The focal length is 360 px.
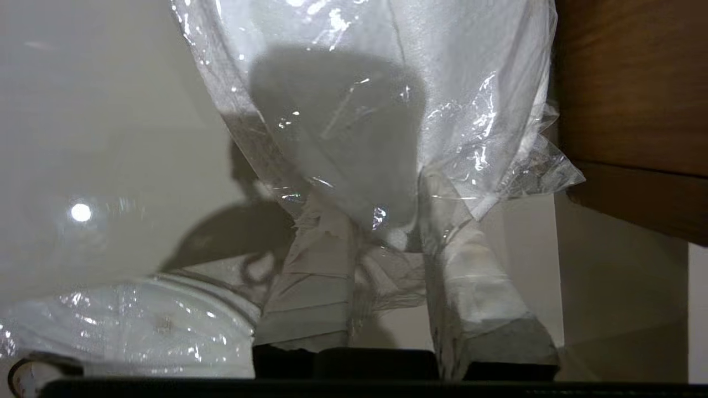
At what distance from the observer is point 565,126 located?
0.30 meters

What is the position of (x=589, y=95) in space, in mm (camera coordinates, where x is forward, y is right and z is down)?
(264, 176, -79)

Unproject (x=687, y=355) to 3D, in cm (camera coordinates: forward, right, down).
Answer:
(23.4, 22.2, 10.4)

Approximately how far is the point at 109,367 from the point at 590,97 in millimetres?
499

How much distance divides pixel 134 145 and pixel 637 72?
37.2 centimetres

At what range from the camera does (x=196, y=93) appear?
29.0 centimetres

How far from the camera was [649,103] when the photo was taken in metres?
0.21

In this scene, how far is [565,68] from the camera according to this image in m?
0.29

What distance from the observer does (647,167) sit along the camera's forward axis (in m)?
0.22

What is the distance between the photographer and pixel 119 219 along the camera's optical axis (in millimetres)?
316

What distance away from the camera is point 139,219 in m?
0.32

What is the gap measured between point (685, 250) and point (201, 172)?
0.35 meters

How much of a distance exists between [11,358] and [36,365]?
0.03m

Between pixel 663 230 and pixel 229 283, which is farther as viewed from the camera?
pixel 229 283

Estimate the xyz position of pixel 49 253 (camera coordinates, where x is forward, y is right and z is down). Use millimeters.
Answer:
(318, -278, 49)

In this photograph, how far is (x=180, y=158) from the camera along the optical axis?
305 millimetres

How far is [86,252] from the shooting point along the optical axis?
0.32 meters

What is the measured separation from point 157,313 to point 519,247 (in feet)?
1.17

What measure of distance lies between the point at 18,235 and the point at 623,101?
1.628 ft

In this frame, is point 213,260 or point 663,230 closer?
point 663,230

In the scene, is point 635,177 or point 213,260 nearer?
point 635,177
